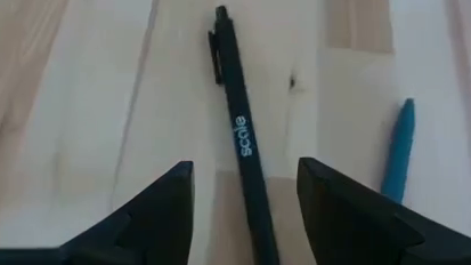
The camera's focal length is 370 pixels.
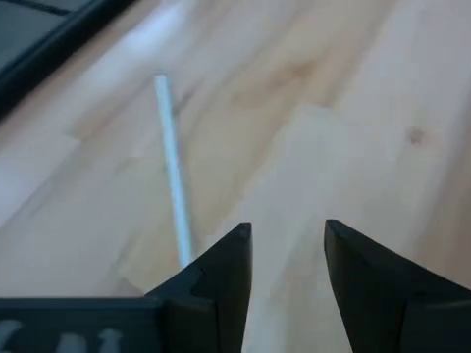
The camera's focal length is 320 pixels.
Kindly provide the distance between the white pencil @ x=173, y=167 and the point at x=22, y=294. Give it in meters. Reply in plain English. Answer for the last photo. Around 0.111 metres, point to point.
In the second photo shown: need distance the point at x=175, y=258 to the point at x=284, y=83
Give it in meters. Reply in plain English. Around 0.140 metres.
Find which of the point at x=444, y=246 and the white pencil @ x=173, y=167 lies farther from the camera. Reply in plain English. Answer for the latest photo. The white pencil @ x=173, y=167, I'd say.
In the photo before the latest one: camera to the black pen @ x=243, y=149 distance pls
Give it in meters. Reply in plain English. Roughly 0.165 metres from the viewpoint.
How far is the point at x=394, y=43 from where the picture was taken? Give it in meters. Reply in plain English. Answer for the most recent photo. It's roughly 0.223 metres from the lens.
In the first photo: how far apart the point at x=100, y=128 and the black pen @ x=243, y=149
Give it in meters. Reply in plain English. Roughly 0.066 metres in a straight line.
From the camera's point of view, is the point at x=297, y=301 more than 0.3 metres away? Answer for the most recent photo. no
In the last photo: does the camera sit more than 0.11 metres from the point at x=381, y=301 no
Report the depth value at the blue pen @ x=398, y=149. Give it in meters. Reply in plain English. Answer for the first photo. The depth is 0.181 metres.
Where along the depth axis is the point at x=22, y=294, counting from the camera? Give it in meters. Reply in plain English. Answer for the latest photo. 0.187 metres, roughly.
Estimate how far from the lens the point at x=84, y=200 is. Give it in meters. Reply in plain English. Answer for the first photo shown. It's about 0.155 metres away.
